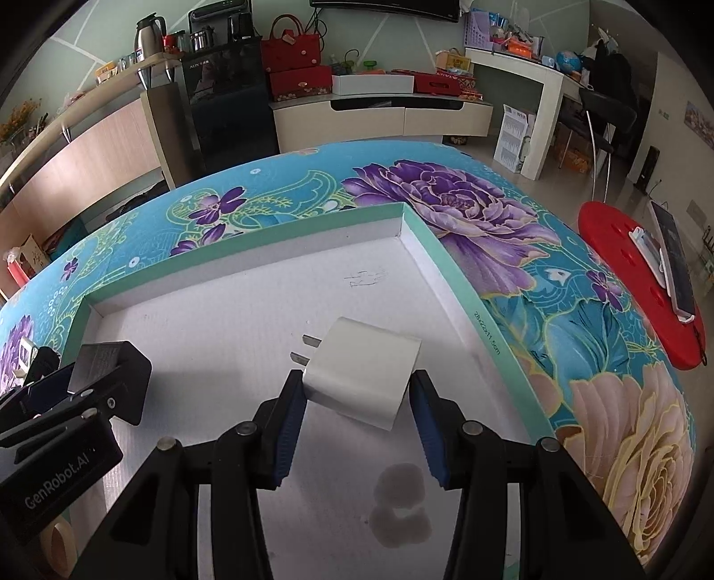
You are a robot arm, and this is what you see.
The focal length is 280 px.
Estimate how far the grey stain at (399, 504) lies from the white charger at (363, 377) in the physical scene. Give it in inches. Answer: 2.6in
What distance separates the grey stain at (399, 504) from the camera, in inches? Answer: 4.0in
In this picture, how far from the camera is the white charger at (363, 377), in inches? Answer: 4.3in
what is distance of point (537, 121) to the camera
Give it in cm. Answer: 99.5cm
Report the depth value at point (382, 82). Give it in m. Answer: 1.003m
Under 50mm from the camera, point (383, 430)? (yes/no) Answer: no
